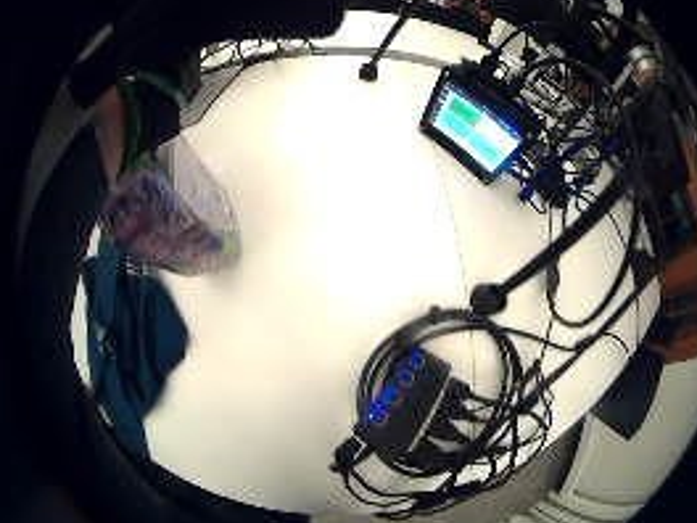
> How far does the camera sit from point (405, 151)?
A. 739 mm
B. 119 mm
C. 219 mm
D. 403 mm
C
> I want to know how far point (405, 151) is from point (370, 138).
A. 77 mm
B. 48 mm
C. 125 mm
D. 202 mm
B
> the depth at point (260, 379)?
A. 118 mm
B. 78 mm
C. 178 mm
C
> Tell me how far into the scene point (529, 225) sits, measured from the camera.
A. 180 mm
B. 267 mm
A
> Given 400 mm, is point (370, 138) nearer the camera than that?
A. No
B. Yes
B
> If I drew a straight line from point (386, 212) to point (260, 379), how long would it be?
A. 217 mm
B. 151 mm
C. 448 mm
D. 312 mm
A
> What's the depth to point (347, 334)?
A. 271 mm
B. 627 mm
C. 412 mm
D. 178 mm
D
